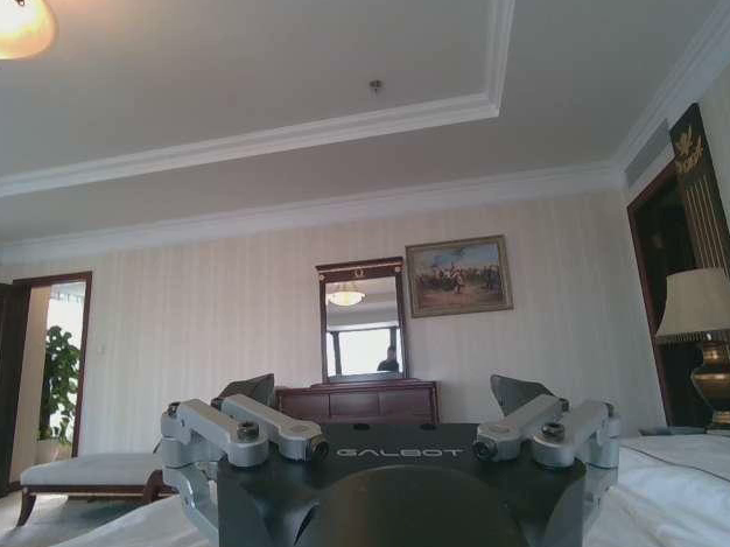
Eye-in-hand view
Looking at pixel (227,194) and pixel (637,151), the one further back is pixel (227,194).
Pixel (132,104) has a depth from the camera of 9 feet.
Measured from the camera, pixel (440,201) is 12 feet away.
